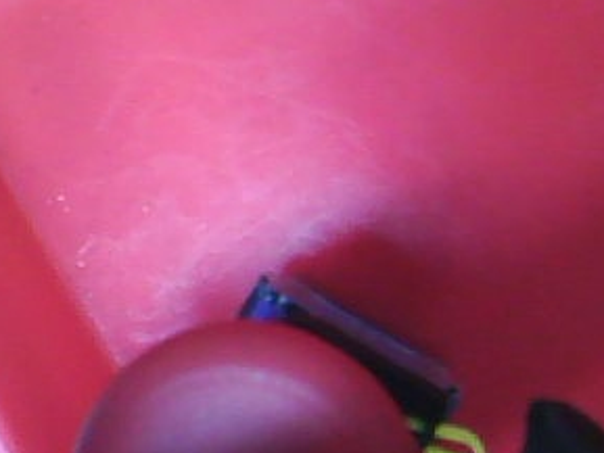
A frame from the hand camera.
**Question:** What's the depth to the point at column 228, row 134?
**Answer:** 185 mm

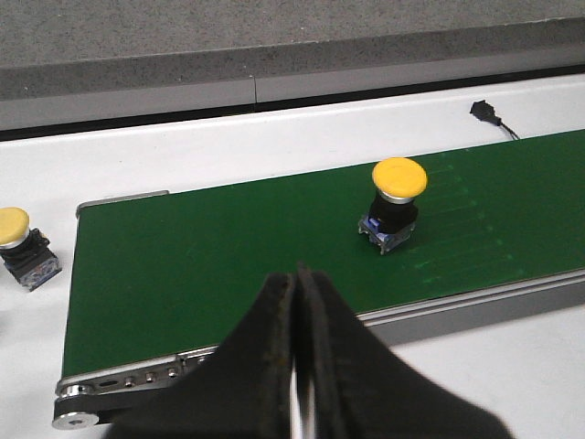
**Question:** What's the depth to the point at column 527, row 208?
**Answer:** 393 mm

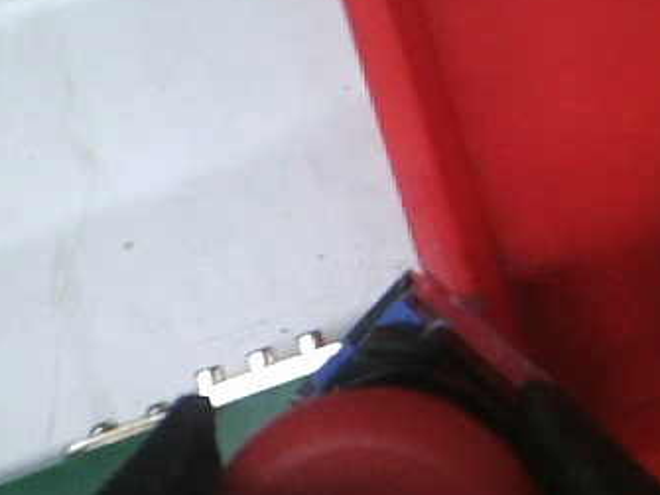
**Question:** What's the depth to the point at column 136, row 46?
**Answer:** 335 mm

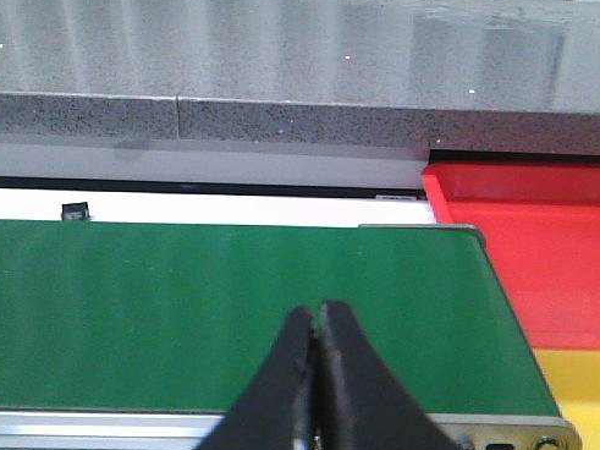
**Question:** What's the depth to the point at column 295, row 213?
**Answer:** 538 mm

